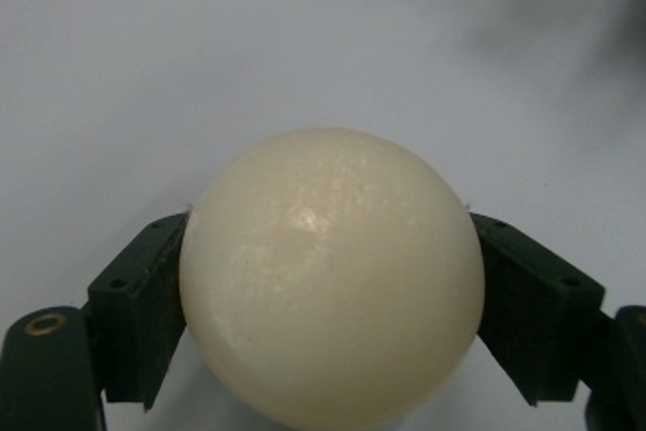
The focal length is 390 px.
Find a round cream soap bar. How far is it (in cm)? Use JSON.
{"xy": [332, 273], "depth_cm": 6.6}
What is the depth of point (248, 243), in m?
0.07
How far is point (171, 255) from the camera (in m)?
0.08
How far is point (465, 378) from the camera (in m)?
0.12
